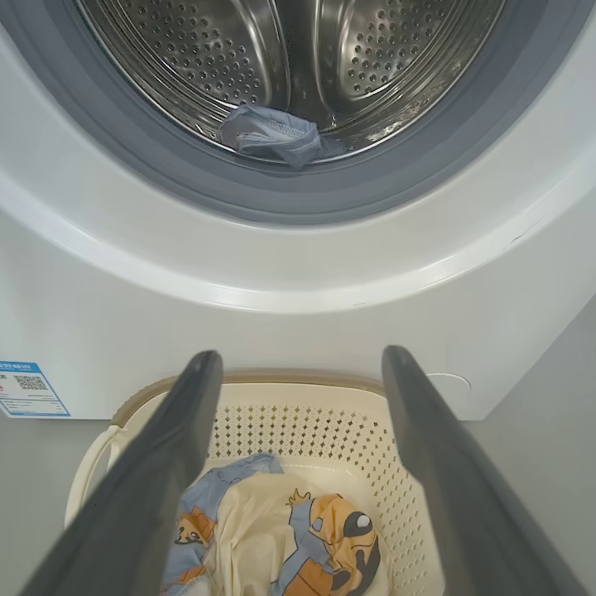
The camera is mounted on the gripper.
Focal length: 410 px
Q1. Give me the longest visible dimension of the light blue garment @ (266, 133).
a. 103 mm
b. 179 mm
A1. a

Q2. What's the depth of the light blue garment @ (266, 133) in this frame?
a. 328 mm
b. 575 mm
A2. a

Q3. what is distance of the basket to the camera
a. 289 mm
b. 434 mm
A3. b

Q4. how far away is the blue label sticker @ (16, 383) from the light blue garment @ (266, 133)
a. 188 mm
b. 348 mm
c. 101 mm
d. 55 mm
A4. b

